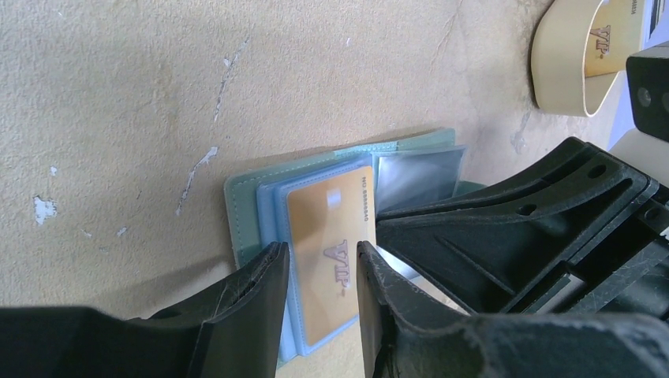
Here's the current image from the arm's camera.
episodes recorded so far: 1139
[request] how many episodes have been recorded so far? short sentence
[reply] 1139 episodes have been recorded so far.
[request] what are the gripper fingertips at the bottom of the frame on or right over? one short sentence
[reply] They are at the open card holder with a card in it.
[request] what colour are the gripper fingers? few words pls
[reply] black
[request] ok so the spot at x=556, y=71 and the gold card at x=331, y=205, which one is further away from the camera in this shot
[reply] the spot at x=556, y=71
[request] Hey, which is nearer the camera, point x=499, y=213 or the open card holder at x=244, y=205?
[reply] the open card holder at x=244, y=205
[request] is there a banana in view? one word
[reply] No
